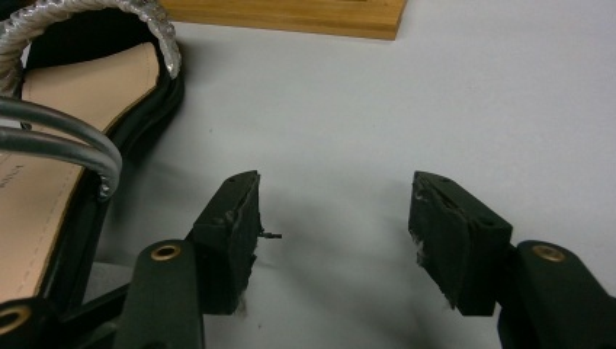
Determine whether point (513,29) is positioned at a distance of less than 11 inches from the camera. Yes
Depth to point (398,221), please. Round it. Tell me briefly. Roughly 5 inches.
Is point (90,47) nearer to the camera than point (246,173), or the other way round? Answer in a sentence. Point (246,173) is closest.
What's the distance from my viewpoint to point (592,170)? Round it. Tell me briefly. Approximately 5 inches.
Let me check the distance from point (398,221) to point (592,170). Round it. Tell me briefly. ~3 inches
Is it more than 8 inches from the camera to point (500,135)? No
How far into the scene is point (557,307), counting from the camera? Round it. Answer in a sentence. That's 2 inches.
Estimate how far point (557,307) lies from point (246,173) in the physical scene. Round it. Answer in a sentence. The distance is about 3 inches.
